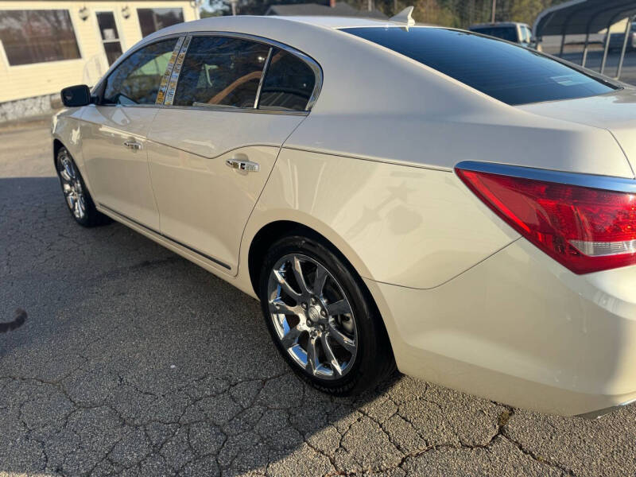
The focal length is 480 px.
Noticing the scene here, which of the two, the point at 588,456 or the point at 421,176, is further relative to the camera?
the point at 588,456

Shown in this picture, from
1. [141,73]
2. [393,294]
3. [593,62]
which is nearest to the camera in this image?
[393,294]

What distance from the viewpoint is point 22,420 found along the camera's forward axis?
229 centimetres

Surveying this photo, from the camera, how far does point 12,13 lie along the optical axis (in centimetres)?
1316

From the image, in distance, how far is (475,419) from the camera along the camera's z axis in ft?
7.27

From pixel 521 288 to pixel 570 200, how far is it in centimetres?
31

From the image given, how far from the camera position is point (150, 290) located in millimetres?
3494

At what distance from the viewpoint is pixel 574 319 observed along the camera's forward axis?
1470 mm

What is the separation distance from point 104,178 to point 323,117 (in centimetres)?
243

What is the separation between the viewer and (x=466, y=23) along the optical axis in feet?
123

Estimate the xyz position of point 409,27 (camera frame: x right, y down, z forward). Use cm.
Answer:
(51, -117, 269)

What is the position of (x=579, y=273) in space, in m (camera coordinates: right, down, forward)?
(0.78, 0.11, 1.45)

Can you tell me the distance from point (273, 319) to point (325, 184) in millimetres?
894

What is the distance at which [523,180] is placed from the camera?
150cm

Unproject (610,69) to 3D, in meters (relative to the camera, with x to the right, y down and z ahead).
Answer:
(11.13, -6.44, 18.47)

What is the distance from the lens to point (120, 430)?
86.8 inches

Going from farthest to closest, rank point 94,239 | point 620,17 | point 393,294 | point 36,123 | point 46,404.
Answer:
point 36,123 > point 620,17 > point 94,239 > point 46,404 > point 393,294

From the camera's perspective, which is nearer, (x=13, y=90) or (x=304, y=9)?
(x=13, y=90)

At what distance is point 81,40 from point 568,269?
17.1 meters

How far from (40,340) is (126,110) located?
1621 millimetres

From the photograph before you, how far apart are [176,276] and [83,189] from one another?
1430 mm

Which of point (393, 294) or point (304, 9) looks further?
point (304, 9)

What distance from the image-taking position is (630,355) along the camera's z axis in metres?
1.47
